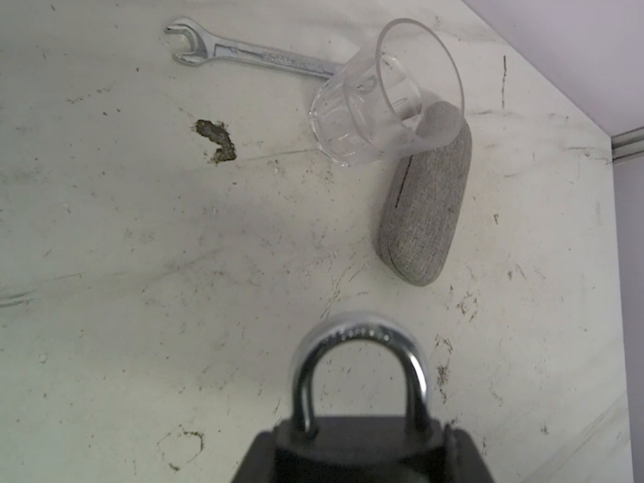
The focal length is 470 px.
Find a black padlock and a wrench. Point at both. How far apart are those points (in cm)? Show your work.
Black padlock: pixel (359, 466), depth ≈ 8.1 cm
Wrench: pixel (210, 46), depth ≈ 31.3 cm
Gap in the image plane ≈ 16.8 cm
Depth gap = 31.3 - 8.1 = 23.2 cm
Straight-line distance = sqrt(gap in the image plane^2 + depth gap^2) = sqrt(16.8^2 + 23.2^2) = 28.6 cm
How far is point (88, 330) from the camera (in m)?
0.241
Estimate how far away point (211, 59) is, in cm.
31.7
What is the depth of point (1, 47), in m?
0.243
